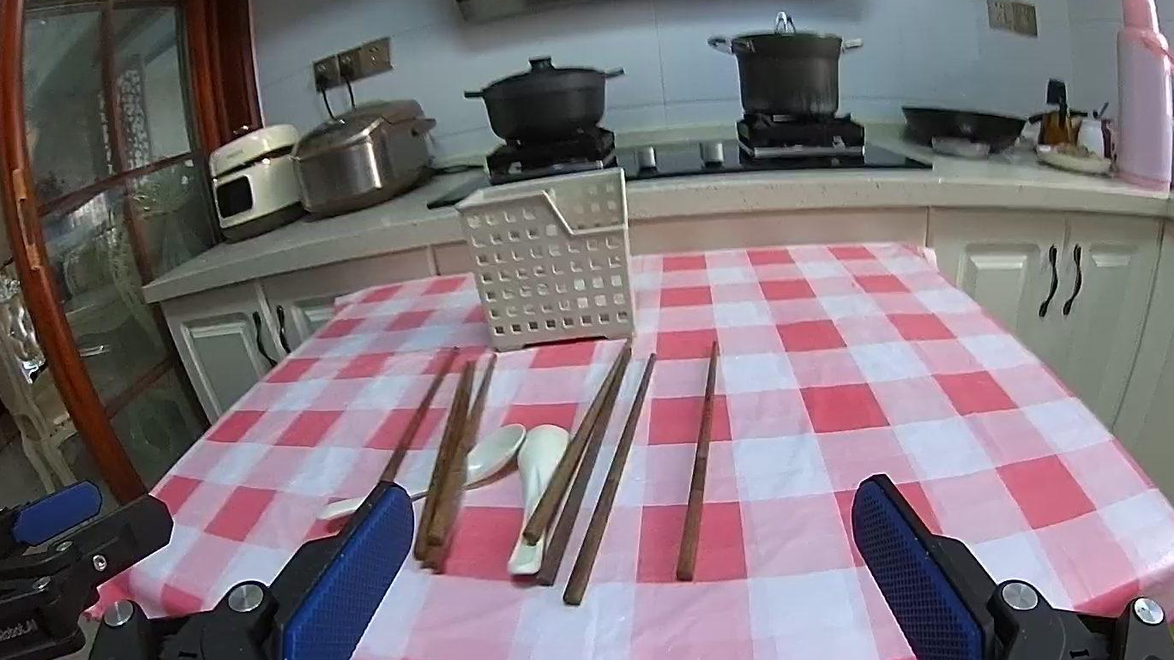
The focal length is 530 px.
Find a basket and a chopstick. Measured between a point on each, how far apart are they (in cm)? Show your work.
Basket: at (546, 242), depth ≈ 46.0 cm
Chopstick: at (580, 574), depth ≈ 25.5 cm
Offset in the image plane ≈ 21.3 cm
Depth offset = 46.0 - 25.5 = 20.5 cm
Distance = √(offset in the image plane² + depth offset²) = √(21.3² + 20.5²) = 29.6 cm
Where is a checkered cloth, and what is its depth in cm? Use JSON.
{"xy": [856, 365], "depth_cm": 41.0}
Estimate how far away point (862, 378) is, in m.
0.39
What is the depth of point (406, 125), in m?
0.99
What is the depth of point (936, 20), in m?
1.01
